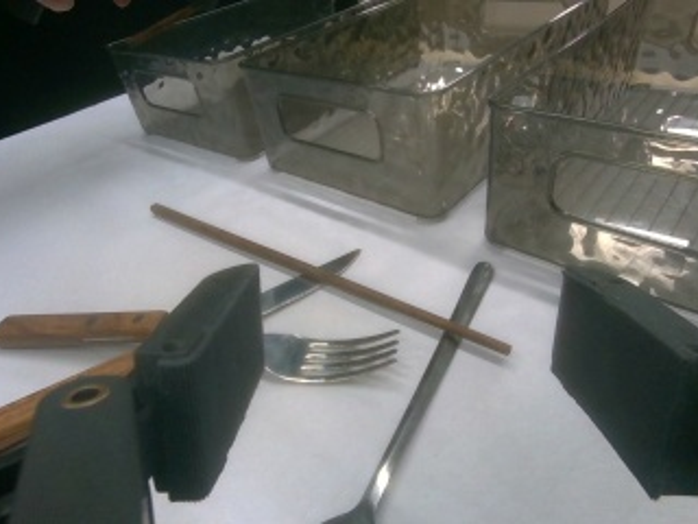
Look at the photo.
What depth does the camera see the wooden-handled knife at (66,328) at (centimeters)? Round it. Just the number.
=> 23
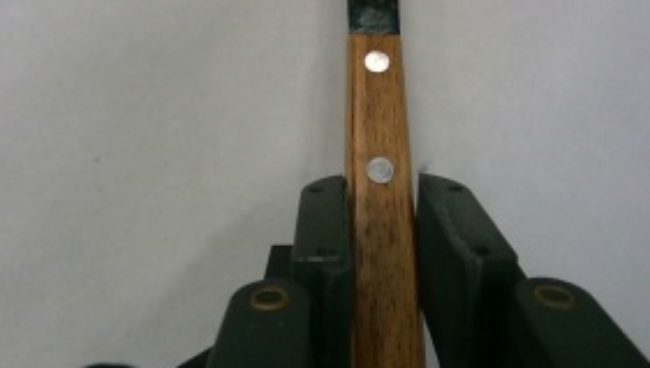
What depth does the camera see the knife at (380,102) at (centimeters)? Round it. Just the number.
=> 10
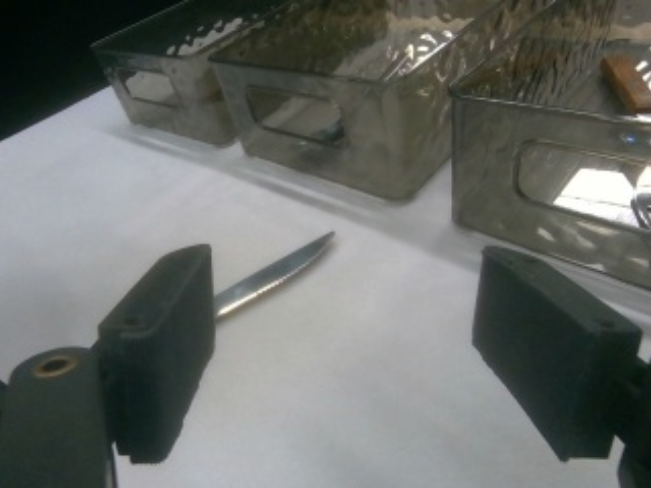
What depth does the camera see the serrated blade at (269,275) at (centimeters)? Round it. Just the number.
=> 24
